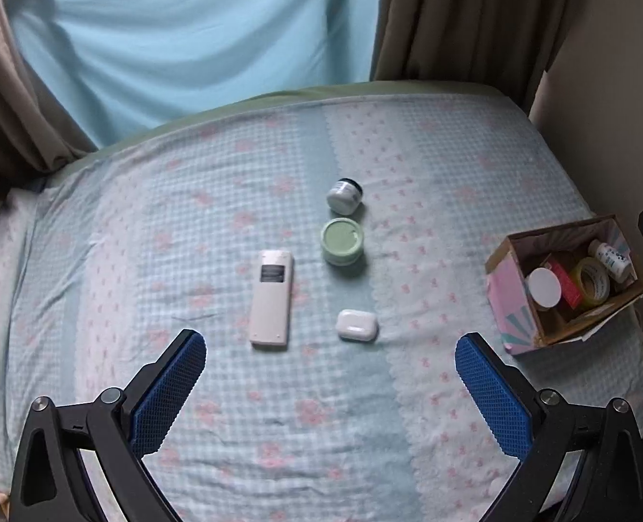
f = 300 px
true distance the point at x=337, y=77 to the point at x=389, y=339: 900 mm
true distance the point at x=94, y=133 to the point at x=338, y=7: 1010 mm
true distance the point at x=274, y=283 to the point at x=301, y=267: 54 mm
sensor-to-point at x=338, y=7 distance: 668 mm
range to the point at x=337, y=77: 905 mm
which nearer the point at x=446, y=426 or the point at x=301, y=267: the point at x=446, y=426
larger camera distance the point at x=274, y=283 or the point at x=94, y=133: the point at x=94, y=133
